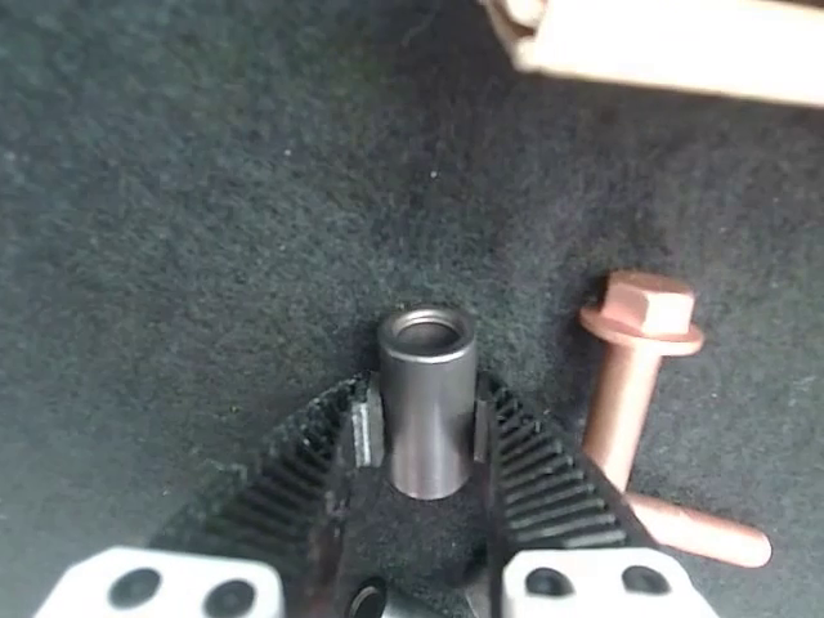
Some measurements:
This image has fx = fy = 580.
The dark grey sleeve measures 17 mm across.
The straight-line distance between the copper bolt at column 634, row 374 and the dark grey sleeve at column 425, row 393 is 39 mm.
Based on the photo, the length of the dark grey sleeve is estimated at 40 mm.
